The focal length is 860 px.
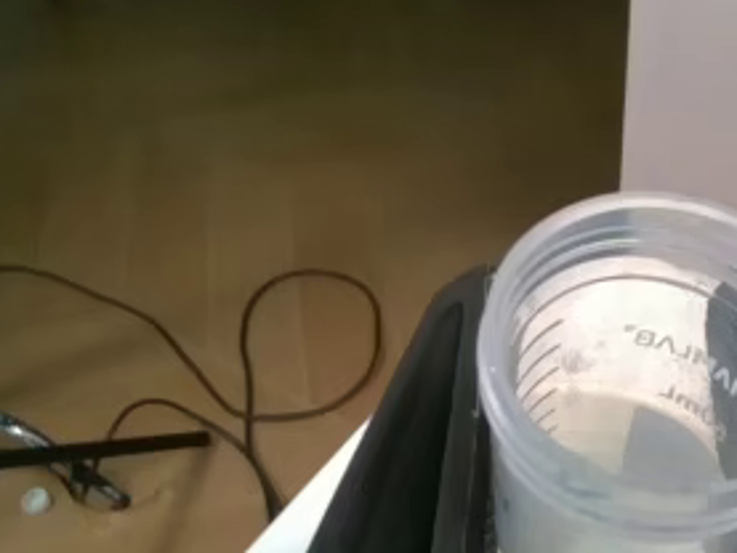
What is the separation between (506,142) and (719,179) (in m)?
0.758

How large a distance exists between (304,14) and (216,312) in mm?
1060

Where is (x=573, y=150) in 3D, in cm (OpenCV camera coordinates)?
(40.4, -24.9, 166.7)

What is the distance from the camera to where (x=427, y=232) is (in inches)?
60.90

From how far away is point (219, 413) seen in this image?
131.6 centimetres

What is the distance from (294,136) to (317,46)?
37.4 centimetres

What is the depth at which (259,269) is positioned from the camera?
1551 millimetres

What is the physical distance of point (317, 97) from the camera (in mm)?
1955

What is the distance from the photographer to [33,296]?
1.597 meters

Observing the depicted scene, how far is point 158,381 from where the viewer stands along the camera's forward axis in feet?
4.555

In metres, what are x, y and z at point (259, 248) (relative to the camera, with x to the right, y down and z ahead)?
(-0.185, -0.047, 1.591)

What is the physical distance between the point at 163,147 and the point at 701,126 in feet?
4.061

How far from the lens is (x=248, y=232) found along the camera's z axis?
163.7 cm

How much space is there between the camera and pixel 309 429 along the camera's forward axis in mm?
1257

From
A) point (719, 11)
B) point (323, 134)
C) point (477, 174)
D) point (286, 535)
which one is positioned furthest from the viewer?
point (323, 134)

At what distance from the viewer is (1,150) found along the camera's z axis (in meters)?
1.977

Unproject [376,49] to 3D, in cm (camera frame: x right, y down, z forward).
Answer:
(2.8, -52.8, 206.9)

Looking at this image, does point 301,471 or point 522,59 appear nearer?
point 301,471

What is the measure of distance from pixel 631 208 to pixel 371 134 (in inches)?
68.70

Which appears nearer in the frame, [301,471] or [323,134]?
[301,471]

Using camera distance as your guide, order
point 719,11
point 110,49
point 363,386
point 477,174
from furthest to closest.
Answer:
point 110,49 → point 477,174 → point 363,386 → point 719,11

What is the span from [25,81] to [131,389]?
1112 millimetres

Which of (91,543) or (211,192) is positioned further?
(211,192)
